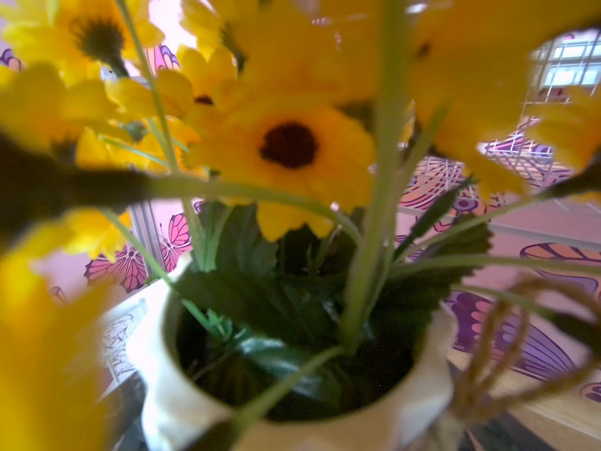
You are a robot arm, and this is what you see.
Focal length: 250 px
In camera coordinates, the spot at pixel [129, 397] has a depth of 7 cm.
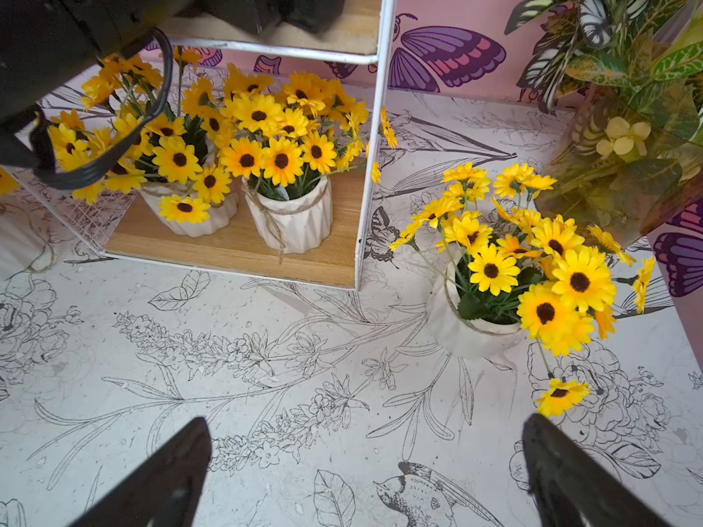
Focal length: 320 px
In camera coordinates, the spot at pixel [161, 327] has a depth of 35 cm.
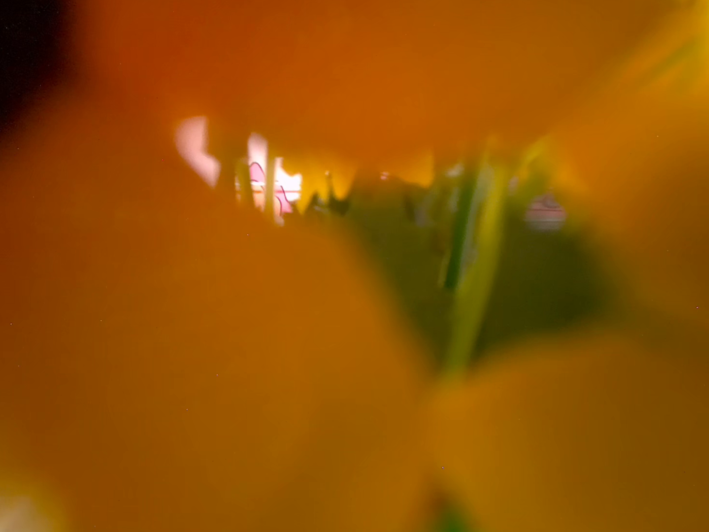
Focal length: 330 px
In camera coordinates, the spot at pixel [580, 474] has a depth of 7 cm.
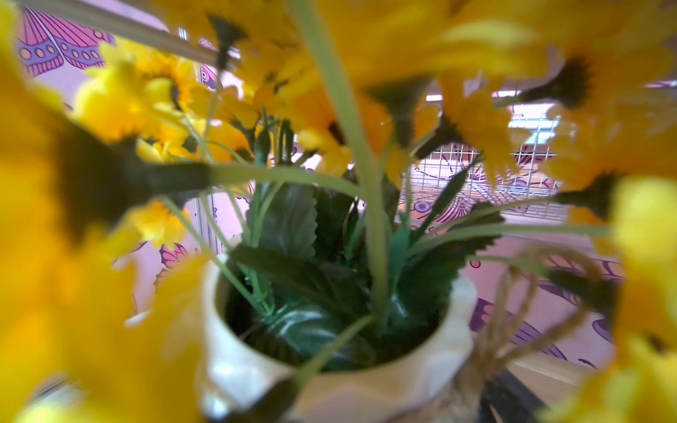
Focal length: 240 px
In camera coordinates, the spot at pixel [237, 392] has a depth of 7 cm.
